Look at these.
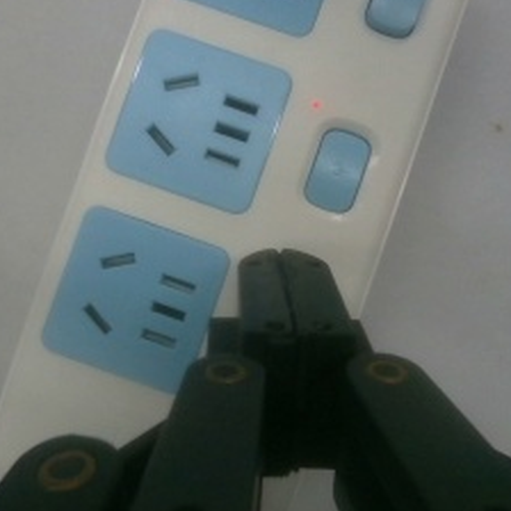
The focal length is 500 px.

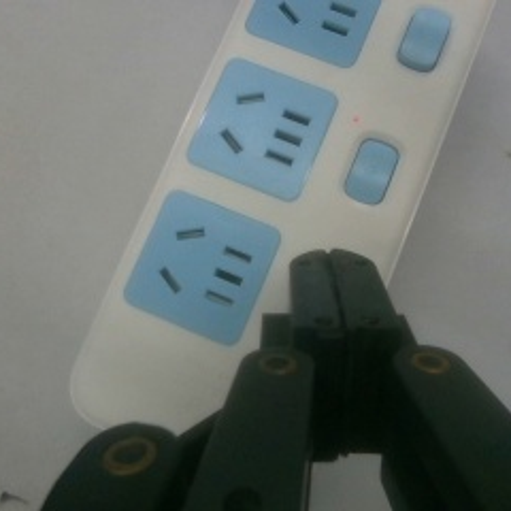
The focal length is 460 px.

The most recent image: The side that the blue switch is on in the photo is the right.
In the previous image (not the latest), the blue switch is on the right.
